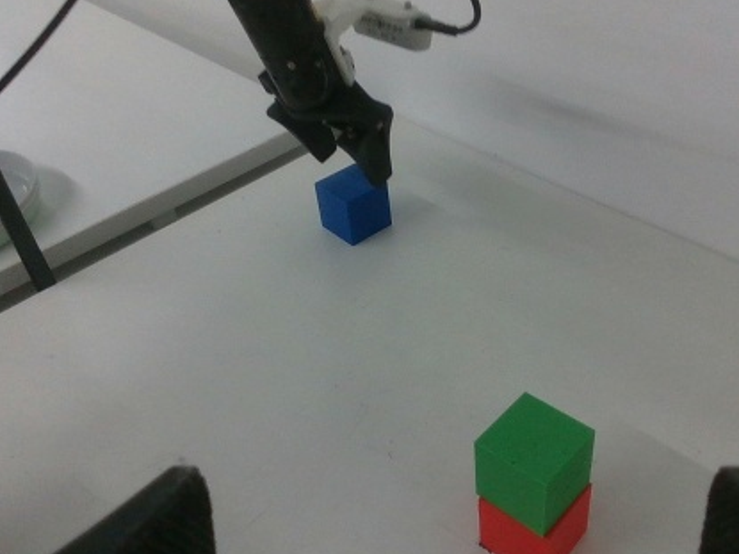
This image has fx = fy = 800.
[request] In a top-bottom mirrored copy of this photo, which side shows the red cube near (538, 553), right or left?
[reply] right
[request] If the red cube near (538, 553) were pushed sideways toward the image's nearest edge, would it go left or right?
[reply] right
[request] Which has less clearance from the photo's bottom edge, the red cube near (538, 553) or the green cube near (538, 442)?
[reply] the red cube
